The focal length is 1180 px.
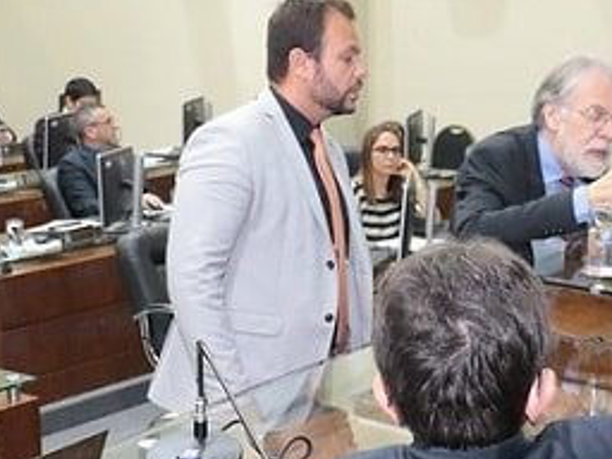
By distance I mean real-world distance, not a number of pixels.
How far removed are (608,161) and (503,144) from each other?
28 cm

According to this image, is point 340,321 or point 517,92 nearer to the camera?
point 340,321

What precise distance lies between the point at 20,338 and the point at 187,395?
93.9 inches

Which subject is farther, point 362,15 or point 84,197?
point 362,15

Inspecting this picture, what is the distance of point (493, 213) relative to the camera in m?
2.95

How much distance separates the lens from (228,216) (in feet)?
7.90

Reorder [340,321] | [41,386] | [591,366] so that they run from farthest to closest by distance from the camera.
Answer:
[41,386]
[340,321]
[591,366]

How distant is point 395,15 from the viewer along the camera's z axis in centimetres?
849

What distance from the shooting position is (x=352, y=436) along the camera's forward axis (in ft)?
5.94

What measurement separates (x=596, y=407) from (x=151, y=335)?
1613 mm

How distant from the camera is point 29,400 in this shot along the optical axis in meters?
3.24

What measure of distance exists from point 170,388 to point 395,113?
6.27 meters

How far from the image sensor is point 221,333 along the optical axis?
2411 millimetres

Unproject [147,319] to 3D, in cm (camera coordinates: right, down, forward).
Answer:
(-43, 24, 322)

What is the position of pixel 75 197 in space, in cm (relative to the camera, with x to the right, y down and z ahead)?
(-110, -15, 572)

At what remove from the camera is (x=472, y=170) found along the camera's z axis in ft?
9.99

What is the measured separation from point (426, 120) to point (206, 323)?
18.1 ft

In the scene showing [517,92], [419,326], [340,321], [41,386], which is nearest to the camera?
[419,326]

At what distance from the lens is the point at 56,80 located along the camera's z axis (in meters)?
9.98

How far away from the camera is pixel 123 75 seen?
31.3 feet

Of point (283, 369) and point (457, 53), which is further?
point (457, 53)

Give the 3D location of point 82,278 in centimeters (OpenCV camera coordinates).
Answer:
(-91, 20, 489)

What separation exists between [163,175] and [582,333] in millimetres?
4656
